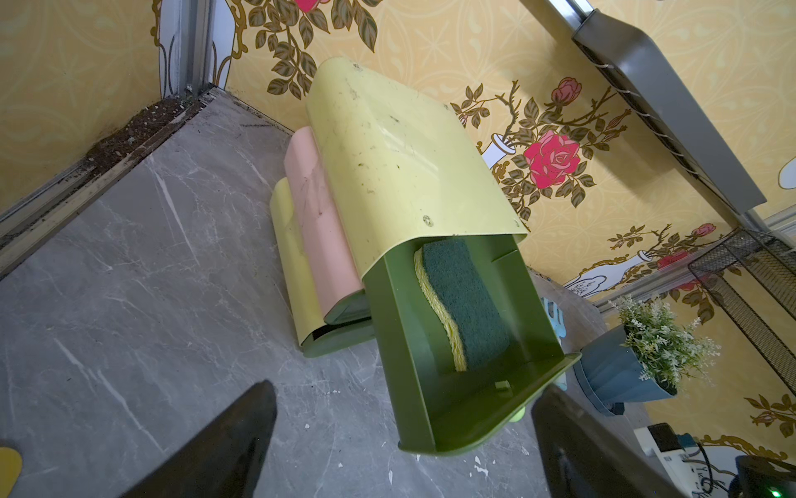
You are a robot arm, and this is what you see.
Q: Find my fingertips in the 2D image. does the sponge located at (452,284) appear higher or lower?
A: Higher.
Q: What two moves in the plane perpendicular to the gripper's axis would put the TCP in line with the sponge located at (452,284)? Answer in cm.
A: Right: 4.9 centimetres, down: 6.2 centimetres.
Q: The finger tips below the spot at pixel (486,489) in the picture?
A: No.
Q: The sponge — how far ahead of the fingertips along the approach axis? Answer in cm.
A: 15.2 centimetres.
